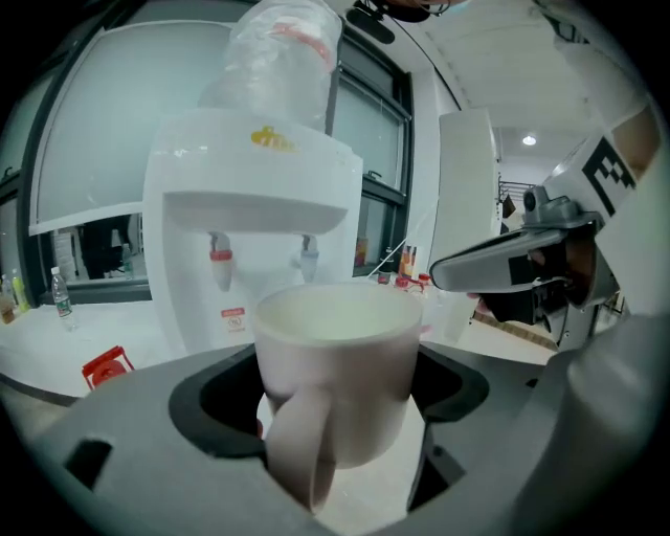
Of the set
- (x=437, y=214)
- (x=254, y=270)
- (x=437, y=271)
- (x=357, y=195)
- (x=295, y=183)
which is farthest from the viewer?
(x=437, y=214)

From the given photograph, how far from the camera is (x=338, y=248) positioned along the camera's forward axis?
0.258 metres

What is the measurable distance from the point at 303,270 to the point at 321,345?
16.6 centimetres

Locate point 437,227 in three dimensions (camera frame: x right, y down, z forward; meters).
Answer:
(0.783, -0.315, 1.085)

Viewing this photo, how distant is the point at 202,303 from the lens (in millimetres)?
167

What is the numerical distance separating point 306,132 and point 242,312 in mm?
259

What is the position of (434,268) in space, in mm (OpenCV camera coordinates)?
(86, 0, 124)

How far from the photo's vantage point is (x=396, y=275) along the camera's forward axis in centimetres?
127.2

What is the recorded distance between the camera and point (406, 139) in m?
1.094

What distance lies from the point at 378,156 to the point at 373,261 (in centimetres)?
93.1

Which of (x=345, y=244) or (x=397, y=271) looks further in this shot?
(x=397, y=271)

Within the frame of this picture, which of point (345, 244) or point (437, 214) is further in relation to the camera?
point (437, 214)

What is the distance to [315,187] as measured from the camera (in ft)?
0.626

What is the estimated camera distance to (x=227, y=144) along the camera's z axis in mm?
121

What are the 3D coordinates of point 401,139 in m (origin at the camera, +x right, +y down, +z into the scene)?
(0.581, -1.143, 1.117)

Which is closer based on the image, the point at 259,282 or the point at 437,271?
the point at 437,271

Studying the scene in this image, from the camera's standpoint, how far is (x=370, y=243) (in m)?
1.467

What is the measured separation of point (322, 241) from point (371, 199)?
1048mm

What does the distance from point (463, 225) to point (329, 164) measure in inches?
46.51

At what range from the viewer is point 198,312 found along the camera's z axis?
16.3 centimetres

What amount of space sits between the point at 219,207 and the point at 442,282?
9.57 inches

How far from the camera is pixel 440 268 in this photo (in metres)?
0.120

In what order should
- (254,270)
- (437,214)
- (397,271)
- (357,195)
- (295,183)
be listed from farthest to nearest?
(397,271) > (437,214) > (357,195) > (254,270) > (295,183)
